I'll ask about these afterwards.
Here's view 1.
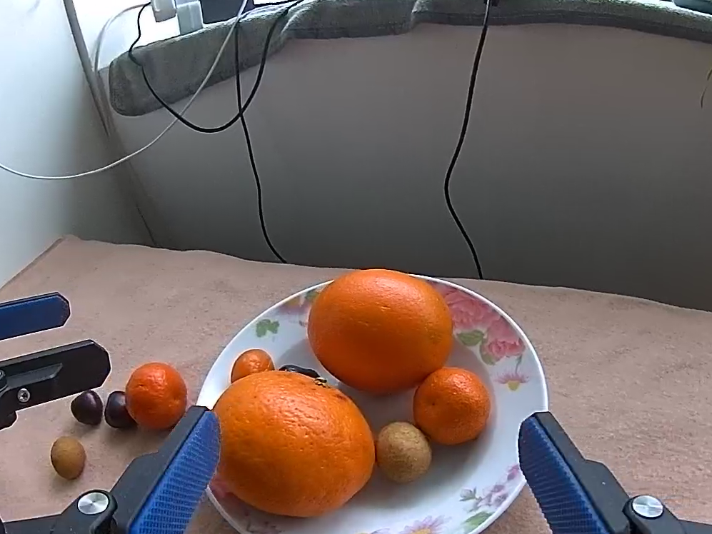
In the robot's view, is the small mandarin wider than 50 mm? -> nope
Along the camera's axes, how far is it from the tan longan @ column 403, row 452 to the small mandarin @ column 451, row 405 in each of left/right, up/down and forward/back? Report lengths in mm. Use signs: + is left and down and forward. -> -22, -20, +5
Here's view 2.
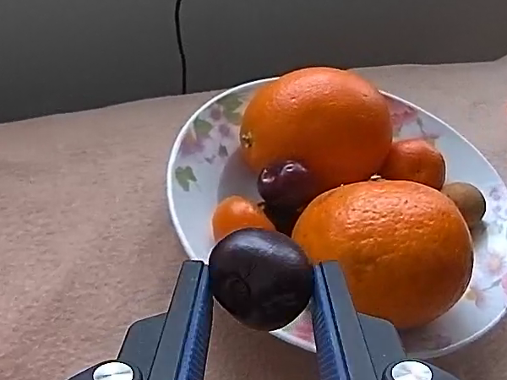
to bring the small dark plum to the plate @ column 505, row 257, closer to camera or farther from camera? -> farther
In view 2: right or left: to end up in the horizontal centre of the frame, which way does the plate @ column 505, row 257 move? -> left
